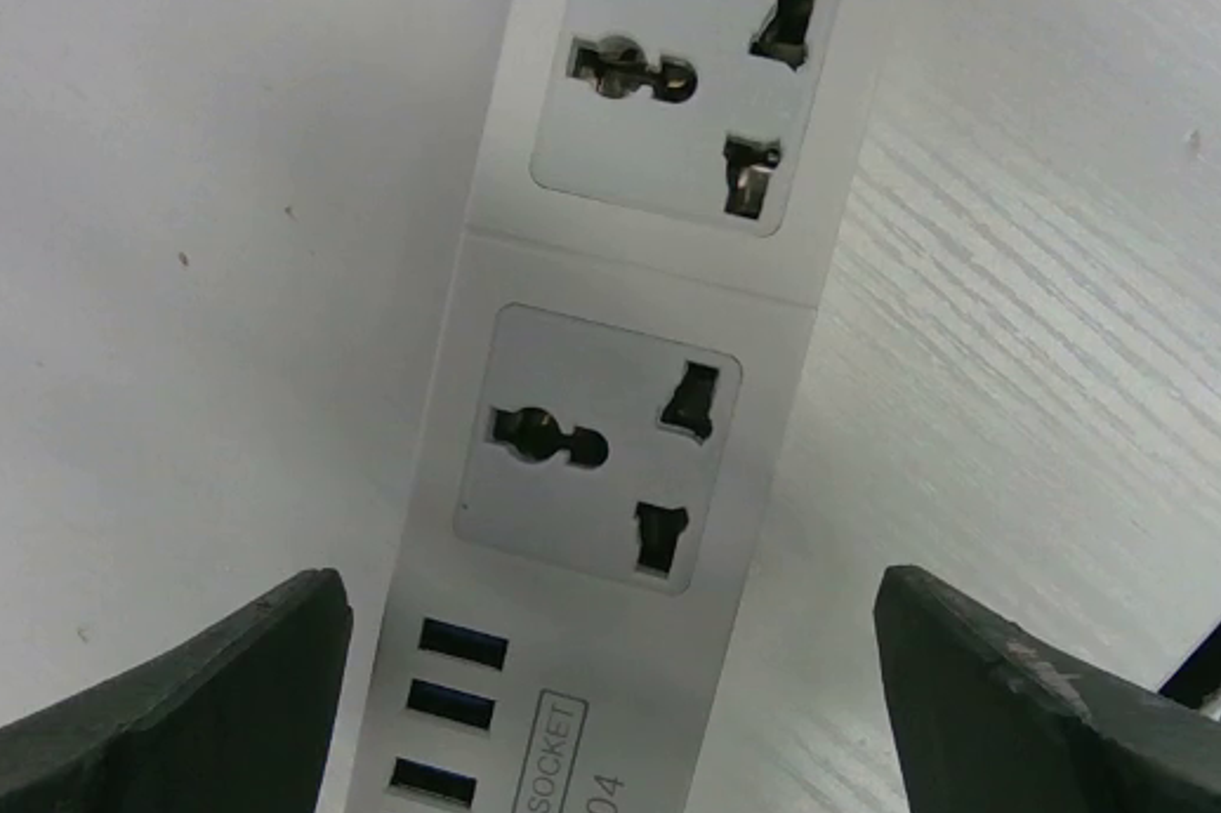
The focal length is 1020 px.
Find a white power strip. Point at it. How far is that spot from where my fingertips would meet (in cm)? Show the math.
Where the fingertips would meet: pixel (610, 590), depth ≈ 14.9 cm
White power strip: pixel (701, 5), depth ≈ 12.8 cm
Ahead = object depth − fingertip depth = 12.8 − 14.9 = -2.1 cm
Right of the fingertips ≈ 1.2 cm
Down from the fingertips ≈ -7.6 cm
Distance = √(ahead² + right² + down²) = √((-2.1)² + 1.2² + (-7.6)²) = 8.0 cm
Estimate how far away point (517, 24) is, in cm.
13.1
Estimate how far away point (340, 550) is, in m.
0.176
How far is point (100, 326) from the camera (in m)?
0.176
